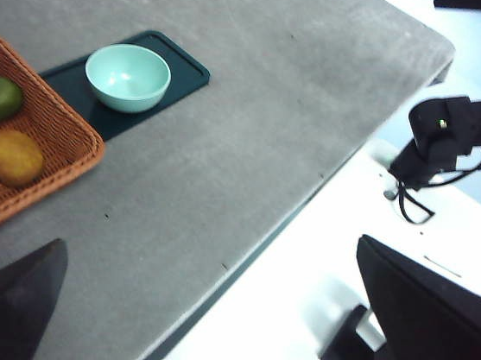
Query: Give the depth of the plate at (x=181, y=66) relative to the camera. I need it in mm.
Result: 689 millimetres.
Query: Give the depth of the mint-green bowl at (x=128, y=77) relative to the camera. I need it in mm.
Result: 626 millimetres.
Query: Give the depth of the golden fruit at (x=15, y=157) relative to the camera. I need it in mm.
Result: 449 millimetres.
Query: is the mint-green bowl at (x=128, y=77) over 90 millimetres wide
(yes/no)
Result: Yes.
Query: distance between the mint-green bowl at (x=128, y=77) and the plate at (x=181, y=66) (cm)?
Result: 10.6 centimetres.
